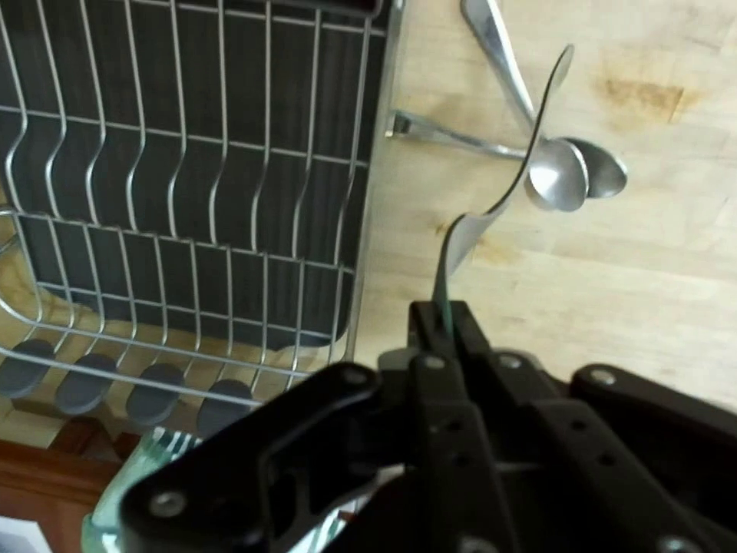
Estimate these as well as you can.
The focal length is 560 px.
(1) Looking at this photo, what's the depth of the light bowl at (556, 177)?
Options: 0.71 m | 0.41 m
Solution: 0.41 m
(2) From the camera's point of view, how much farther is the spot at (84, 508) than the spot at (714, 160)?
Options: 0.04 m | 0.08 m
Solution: 0.08 m
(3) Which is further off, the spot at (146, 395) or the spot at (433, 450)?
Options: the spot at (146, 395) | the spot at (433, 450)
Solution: the spot at (146, 395)
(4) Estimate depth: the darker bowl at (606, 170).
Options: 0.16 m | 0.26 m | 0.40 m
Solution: 0.40 m
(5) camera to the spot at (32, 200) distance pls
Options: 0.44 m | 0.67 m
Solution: 0.44 m
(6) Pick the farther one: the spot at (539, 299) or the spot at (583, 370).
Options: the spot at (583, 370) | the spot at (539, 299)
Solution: the spot at (539, 299)
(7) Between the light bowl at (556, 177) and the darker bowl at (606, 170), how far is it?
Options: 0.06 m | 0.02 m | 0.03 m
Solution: 0.03 m
